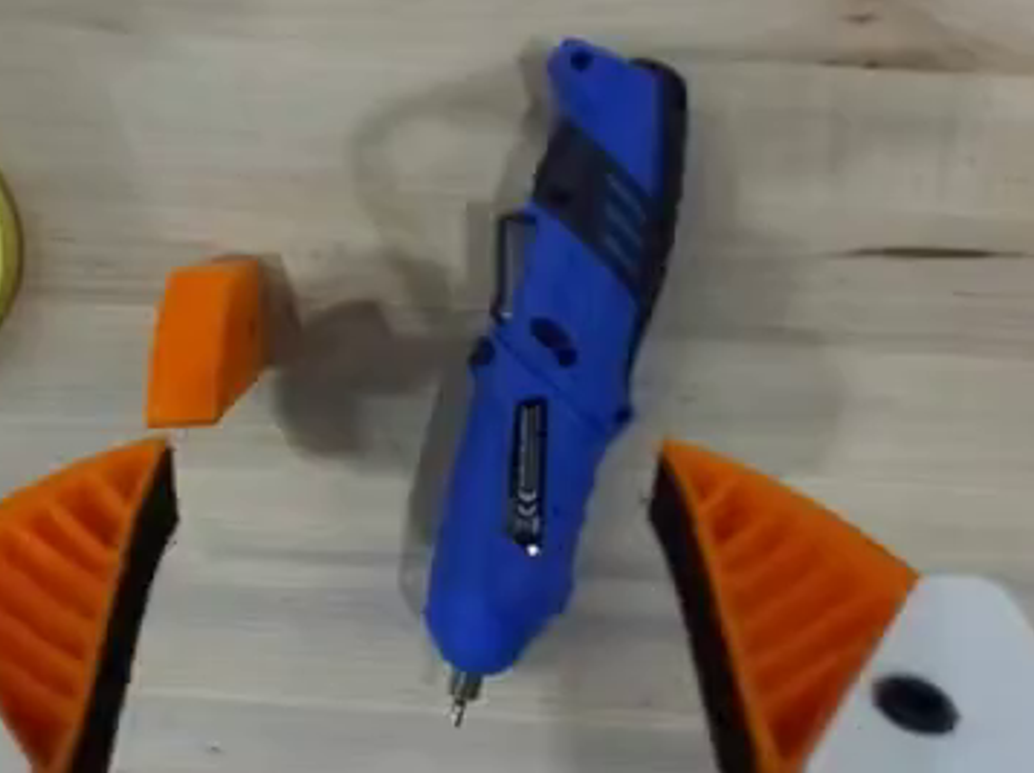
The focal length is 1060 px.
Query: Teleop here, how wide is the blue screwdriver so I can set the jaws? Measure in inches. Answer in JSON.
Result: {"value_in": 2.1}
Query: Give the depth of the blue screwdriver relative to the camera. Measure in inches. Answer in JSON.
Result: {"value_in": 13.1}
Query: how long is the thing, the blue screwdriver
Measure in inches. Answer in JSON.
Result: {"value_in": 8.7}
